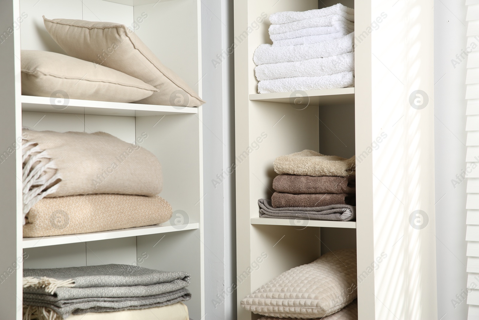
the beige pillow near [122, 57] measured length (metres): 0.5
distance from camera to the gray folded blanket near [307, 212] (metres): 1.8
